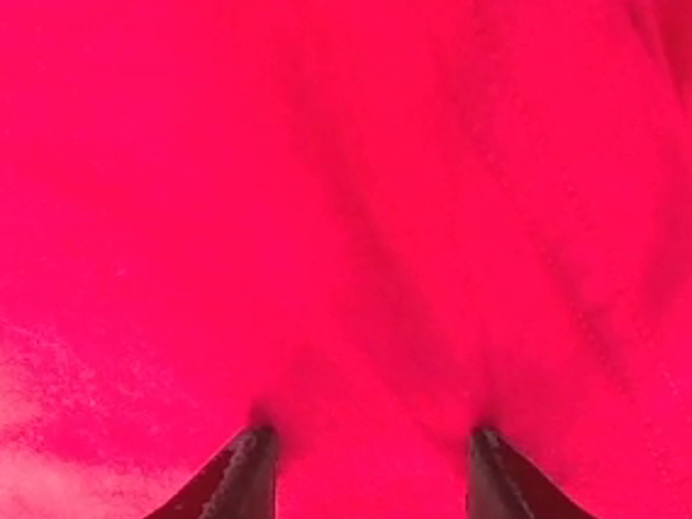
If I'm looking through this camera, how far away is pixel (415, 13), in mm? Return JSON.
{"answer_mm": 119}
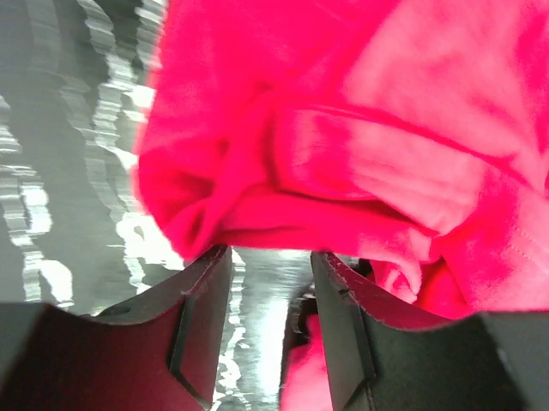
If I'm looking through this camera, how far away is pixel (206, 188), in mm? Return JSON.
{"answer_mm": 150}
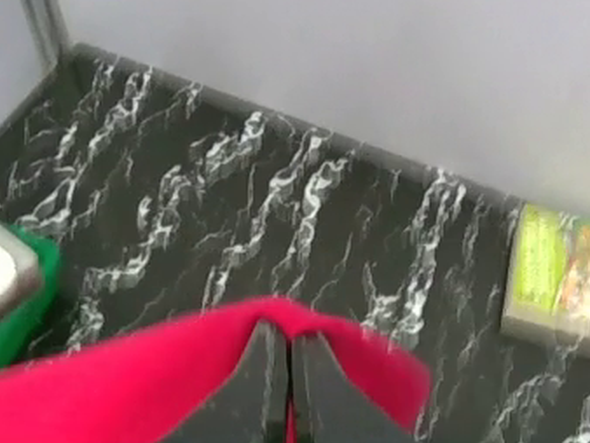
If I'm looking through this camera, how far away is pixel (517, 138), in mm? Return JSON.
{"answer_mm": 714}
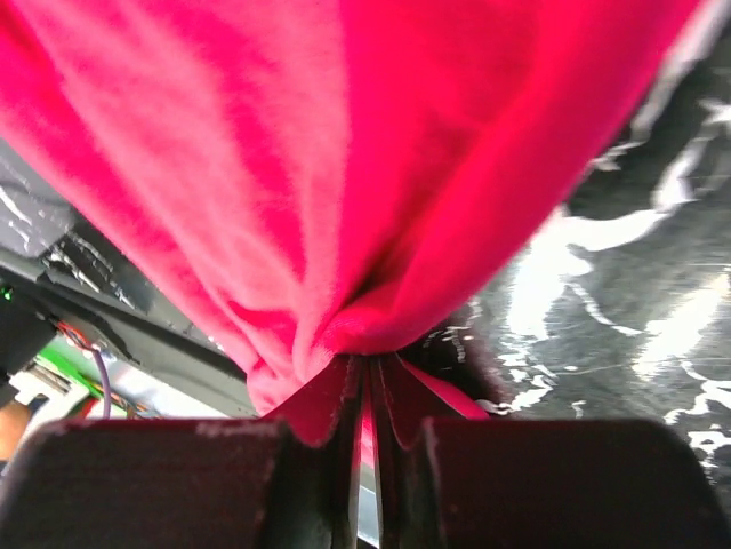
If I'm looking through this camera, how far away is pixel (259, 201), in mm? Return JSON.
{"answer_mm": 130}
